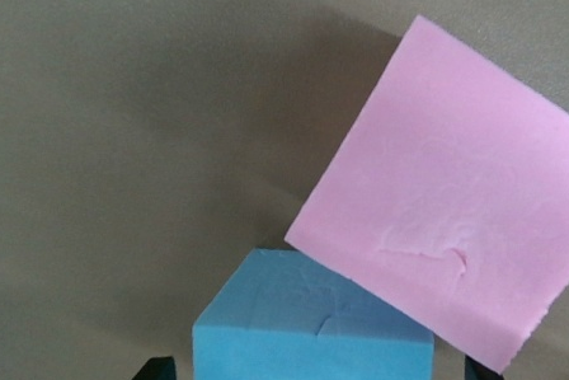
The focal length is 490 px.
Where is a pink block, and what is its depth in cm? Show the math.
Location: (465, 198)
Endpoints: (395, 307), (536, 93)
Size in the image = √((536 − 395)² + (307 − 93)²) = 256 px
Physical size ≈ 5.8 cm
Distance = focal length × physical size ÷ size in the image = 490 × 5.8 ÷ 256 = 11.1 cm
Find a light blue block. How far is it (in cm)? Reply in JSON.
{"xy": [313, 370], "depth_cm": 12.4}
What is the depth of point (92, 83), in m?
0.169
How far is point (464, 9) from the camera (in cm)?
15.7
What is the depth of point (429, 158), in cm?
10.8
